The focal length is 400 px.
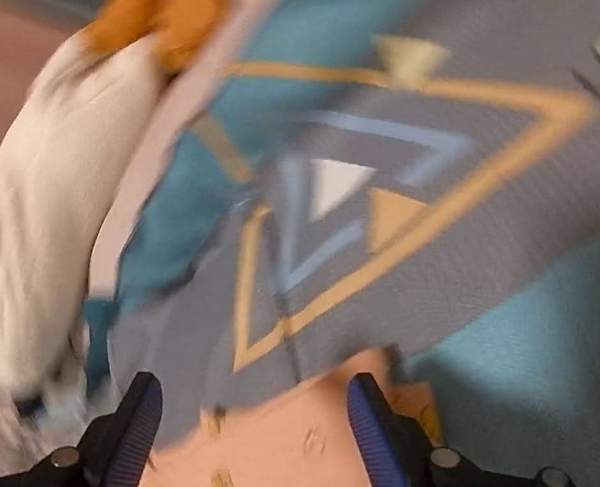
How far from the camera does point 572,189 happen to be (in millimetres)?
122

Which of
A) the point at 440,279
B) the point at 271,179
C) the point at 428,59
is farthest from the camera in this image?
the point at 271,179

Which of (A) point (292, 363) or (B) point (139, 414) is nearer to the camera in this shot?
(B) point (139, 414)

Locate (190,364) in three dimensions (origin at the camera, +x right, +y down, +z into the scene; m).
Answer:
(-0.085, 0.094, 0.289)

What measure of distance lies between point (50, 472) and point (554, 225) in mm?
170

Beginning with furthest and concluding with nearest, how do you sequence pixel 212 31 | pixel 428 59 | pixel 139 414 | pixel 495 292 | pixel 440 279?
pixel 212 31, pixel 428 59, pixel 440 279, pixel 495 292, pixel 139 414

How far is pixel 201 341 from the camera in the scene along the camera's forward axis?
0.940 feet

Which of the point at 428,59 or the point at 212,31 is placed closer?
the point at 428,59

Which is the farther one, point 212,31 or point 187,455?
point 212,31

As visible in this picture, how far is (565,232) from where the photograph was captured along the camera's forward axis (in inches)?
4.73

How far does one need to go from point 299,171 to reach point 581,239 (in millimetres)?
177

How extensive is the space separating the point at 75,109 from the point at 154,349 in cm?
27.1

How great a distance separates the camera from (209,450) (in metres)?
0.222

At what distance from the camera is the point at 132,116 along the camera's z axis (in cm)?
38.1

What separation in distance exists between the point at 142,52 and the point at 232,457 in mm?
409

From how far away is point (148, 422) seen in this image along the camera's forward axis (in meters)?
0.098

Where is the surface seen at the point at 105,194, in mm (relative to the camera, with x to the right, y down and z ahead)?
(-205, -56, 383)

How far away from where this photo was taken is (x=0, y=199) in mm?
343

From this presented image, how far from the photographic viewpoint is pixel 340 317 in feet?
0.630

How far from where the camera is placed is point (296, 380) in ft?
0.645

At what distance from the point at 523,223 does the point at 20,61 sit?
1.172m

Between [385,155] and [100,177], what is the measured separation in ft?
1.007

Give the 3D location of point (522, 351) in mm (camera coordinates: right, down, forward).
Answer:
(79, 35, 119)
